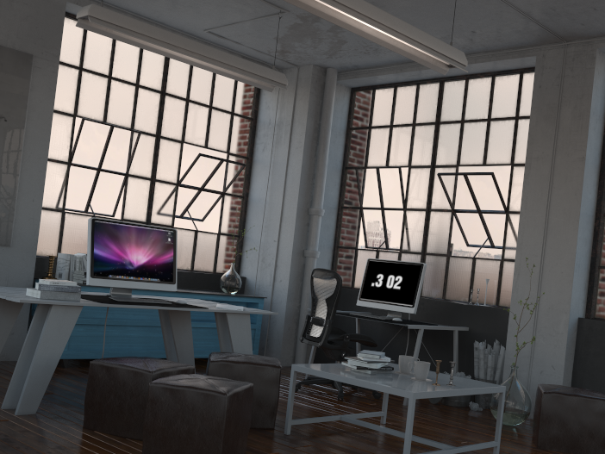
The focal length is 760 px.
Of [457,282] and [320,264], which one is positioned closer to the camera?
[457,282]

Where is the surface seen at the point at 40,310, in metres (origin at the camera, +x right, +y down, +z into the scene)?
(-1.64, 0.53, 4.89)

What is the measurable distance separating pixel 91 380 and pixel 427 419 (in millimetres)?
2676

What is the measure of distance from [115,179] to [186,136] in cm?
96

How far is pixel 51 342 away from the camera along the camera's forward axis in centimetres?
477

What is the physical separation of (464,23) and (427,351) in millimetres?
3094

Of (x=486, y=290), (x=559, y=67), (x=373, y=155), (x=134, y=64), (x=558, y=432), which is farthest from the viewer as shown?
(x=373, y=155)

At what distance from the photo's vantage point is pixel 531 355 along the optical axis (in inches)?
253

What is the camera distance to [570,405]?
5.10 m

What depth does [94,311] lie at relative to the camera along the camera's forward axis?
6.72 meters

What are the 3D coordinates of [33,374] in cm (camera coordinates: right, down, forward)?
(-163, 89, 468)

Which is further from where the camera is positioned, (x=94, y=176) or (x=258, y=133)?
(x=258, y=133)

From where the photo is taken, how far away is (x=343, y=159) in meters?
8.69

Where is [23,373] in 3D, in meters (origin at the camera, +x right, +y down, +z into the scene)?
(-1.73, 0.91, 4.83)

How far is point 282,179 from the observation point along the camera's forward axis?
8.43 meters

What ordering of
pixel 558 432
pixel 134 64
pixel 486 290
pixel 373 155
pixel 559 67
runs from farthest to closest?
1. pixel 373 155
2. pixel 134 64
3. pixel 486 290
4. pixel 559 67
5. pixel 558 432

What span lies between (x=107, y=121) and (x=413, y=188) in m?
3.14

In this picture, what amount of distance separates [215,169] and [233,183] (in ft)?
1.62

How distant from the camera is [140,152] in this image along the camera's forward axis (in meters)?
7.84

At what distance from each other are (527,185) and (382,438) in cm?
283

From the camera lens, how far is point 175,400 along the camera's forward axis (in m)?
3.91

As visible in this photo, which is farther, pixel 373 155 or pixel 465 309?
pixel 373 155

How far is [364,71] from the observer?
27.0 feet
